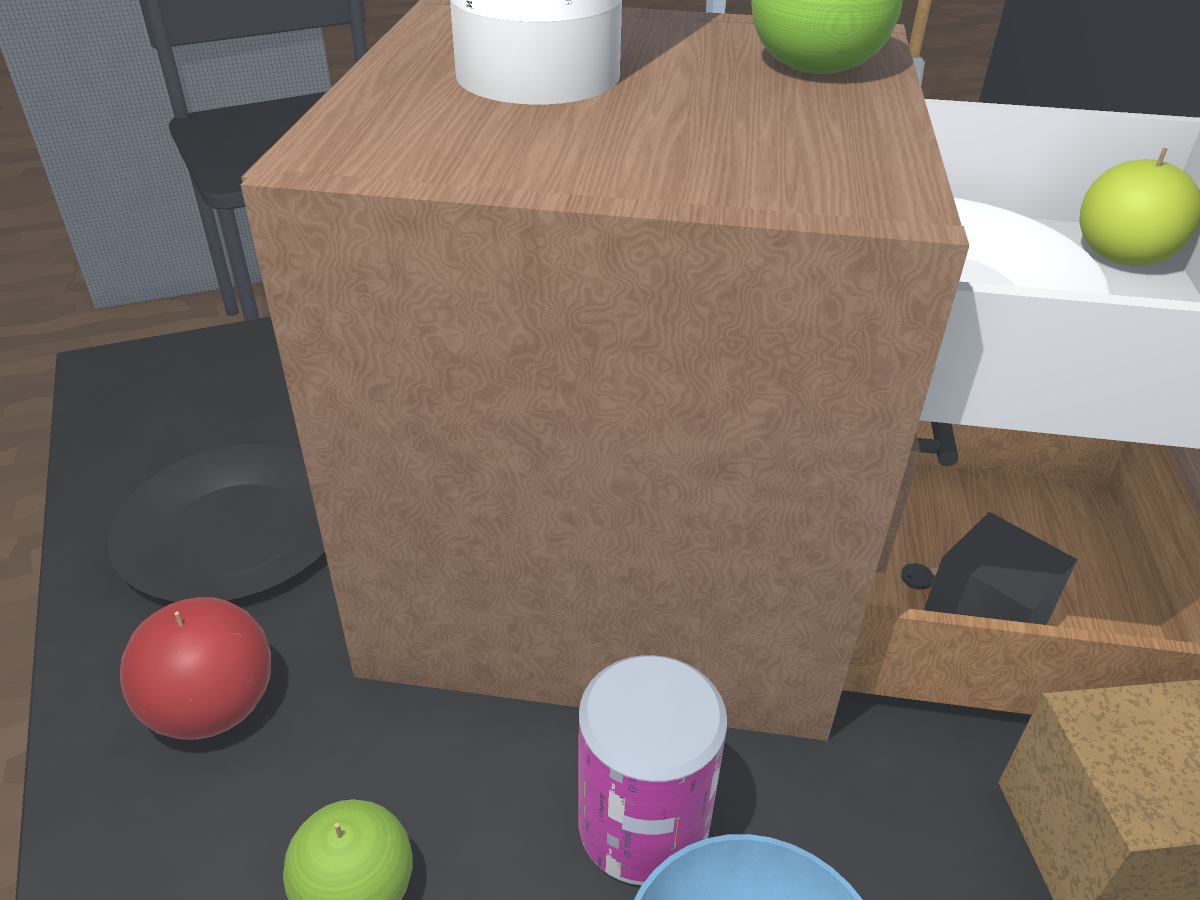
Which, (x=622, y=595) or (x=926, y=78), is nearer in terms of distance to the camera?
(x=622, y=595)

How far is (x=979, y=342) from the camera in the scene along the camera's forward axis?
44.5cm

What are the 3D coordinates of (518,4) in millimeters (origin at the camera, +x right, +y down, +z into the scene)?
(-39, -211, 466)

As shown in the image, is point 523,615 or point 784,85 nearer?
point 784,85

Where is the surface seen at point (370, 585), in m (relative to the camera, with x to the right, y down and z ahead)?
(-0.134, 0.079, 0.574)

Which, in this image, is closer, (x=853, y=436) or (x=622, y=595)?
(x=853, y=436)

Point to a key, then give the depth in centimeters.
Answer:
(918, 576), 68.0 centimeters

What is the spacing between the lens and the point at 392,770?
0.583m

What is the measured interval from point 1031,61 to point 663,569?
0.819 metres

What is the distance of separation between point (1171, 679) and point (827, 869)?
23.6 cm

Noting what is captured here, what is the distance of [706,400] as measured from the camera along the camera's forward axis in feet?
1.490

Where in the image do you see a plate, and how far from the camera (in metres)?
(218, 525), 0.733 metres

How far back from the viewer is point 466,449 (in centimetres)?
49.5

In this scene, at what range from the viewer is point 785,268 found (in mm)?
406

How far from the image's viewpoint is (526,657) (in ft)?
1.954

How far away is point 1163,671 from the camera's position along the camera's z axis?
0.561 m

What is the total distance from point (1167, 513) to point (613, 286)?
45.8cm

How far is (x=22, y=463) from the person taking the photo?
185.1 centimetres

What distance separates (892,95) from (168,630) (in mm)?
497
